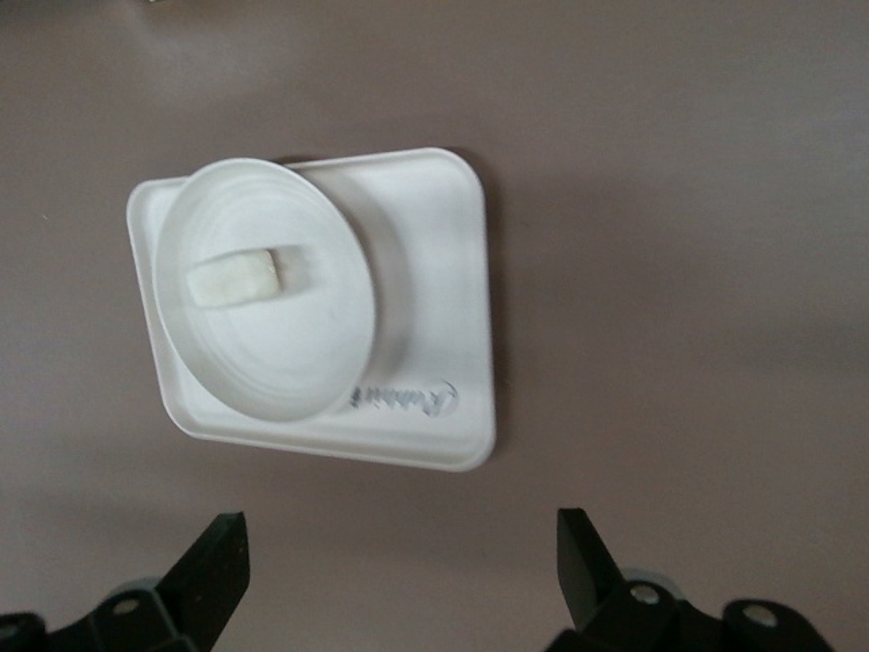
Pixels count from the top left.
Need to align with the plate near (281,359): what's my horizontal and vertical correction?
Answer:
4.4 in to the left; 0.2 in up
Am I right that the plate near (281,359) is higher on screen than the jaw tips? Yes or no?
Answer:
yes
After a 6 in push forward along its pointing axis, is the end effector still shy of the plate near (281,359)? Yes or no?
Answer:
yes
